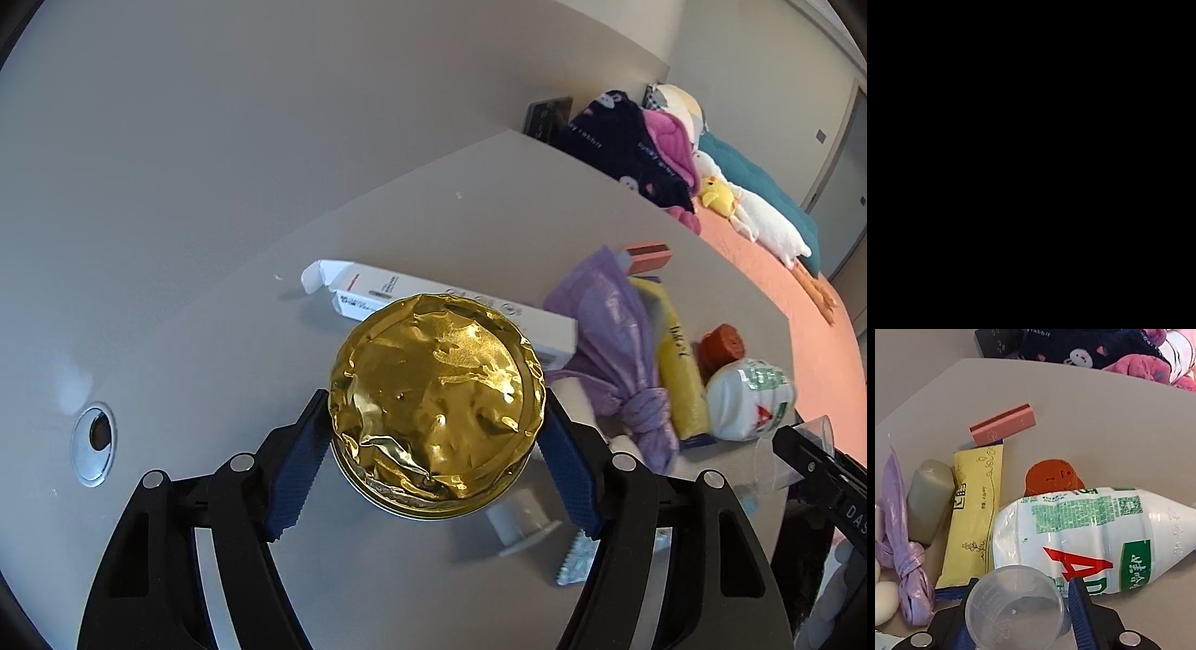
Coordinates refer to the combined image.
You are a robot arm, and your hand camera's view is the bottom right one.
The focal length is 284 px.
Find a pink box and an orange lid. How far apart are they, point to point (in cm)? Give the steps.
Pink box: pixel (1003, 423), depth ≈ 26.4 cm
Orange lid: pixel (1053, 477), depth ≈ 18.9 cm
Difference across the image ≈ 7.5 cm
Depth difference = 26.4 - 18.9 = 7.5 cm
Total distance = √(difference across the image² + depth difference²) = √(7.5² + 7.5²) = 10.6 cm
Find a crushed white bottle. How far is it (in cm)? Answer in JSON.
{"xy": [1099, 541], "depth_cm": 14.9}
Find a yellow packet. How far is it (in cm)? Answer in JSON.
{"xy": [973, 522], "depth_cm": 19.4}
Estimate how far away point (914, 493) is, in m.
0.204
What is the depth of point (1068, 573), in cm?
15.1
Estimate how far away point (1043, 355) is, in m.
0.465
